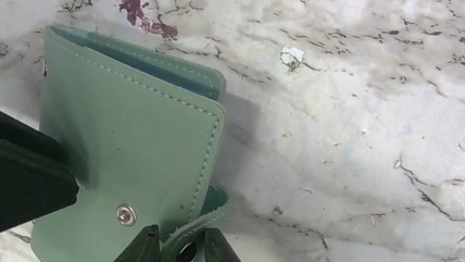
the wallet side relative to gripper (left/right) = Left.
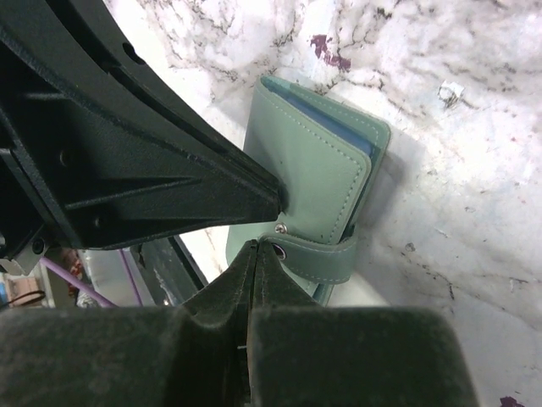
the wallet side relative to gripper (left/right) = Right.
